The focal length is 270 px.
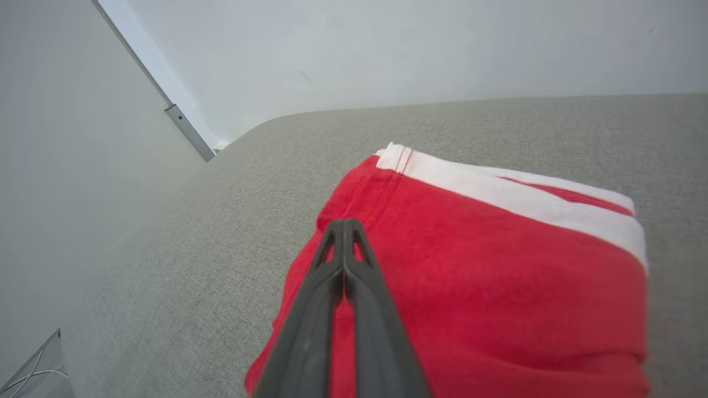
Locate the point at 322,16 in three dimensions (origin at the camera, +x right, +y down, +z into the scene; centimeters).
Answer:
(-5.6, -32.9, 48.7)

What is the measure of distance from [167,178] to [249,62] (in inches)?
21.60

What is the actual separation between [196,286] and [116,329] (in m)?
0.086

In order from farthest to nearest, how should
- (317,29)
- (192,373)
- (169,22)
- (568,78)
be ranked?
1. (169,22)
2. (317,29)
3. (568,78)
4. (192,373)

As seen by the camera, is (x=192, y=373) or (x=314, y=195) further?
(x=314, y=195)

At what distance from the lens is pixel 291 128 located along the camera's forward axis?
1.442 ft

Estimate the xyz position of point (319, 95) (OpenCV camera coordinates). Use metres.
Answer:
(-0.076, -0.230, 0.611)

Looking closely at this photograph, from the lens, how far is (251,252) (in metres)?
0.240

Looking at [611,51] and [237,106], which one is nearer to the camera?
[611,51]

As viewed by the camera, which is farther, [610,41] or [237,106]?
[237,106]

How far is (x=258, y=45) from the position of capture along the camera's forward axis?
610 millimetres

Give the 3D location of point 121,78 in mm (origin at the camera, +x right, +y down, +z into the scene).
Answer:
(-663, -345, 753)

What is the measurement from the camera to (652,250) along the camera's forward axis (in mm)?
145

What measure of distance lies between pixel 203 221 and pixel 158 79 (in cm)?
86.1

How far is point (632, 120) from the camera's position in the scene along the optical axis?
24.1 cm

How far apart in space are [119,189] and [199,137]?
0.329m

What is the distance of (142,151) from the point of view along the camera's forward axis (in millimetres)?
860

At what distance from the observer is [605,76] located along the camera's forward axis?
1.114ft

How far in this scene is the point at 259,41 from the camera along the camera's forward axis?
1.963ft

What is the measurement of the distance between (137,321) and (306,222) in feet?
0.564

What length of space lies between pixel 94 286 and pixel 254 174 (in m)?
0.218

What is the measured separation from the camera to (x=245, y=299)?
206 mm

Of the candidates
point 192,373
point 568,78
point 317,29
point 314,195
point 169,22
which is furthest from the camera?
point 169,22
